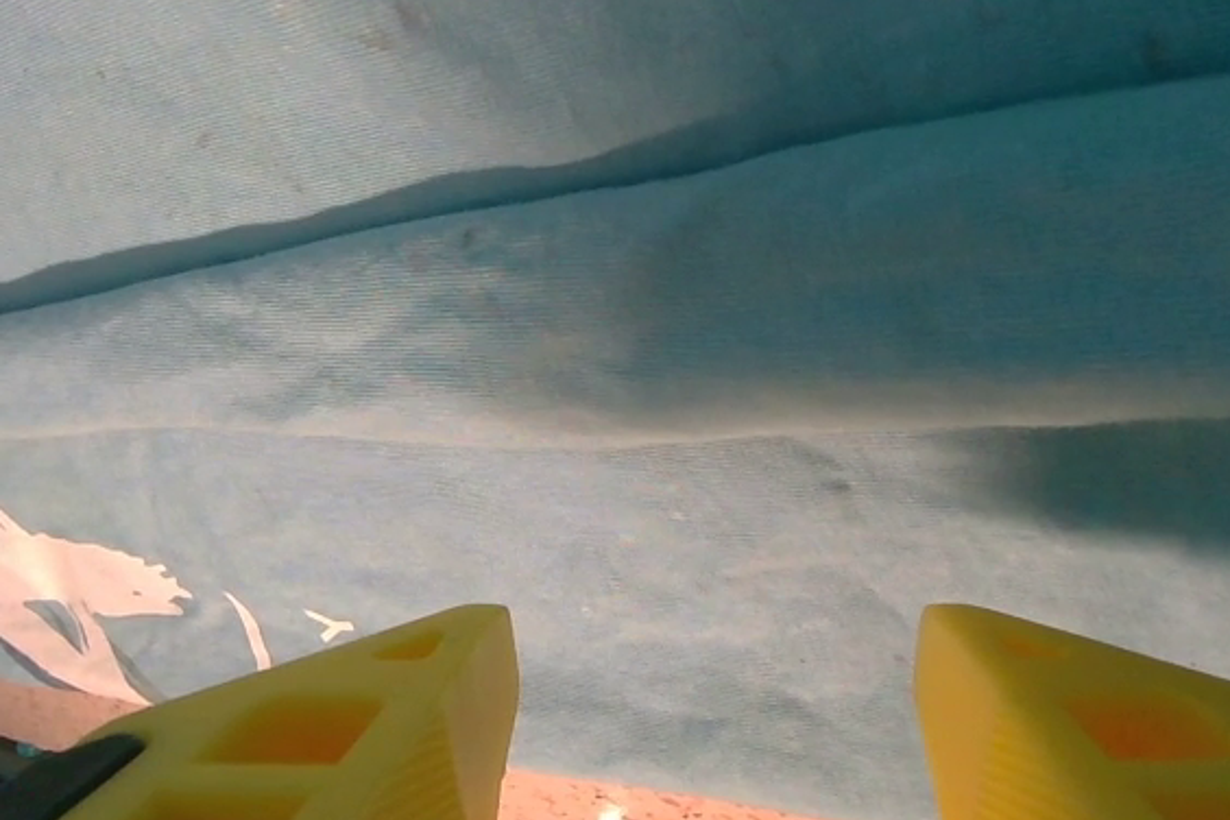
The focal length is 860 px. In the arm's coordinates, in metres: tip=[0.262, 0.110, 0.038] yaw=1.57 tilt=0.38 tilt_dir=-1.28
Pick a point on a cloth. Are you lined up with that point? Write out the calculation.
Cloth: at (714, 234)
Spot straight below the gripper: (793, 468)
Error right in the image ≈ -0.007 m
Error up in the image ≈ 0.040 m
Image right, in the arm's axes = (cos(yaw), sin(yaw)) = (cos(1.57), sin(1.57)) = (0.001, 1.000)
Image up, in the arm's axes = (-sin(yaw), cos(yaw)) = (-1.000, 0.001)
Move = error right × image right + error up × image up = -0.007 × (0.001, 1.000) + 0.040 × (-1.000, 0.001) = (-0.040, -0.007) m
Goal = tip + move = (0.262, 0.110) + (-0.040, -0.007) = (0.222, 0.103) m
Distance to move = √((-0.040)² + (-0.007)²) = 0.041 m
Lined up (within 0.02 m)? 0.041 ≥ 0.02, so no
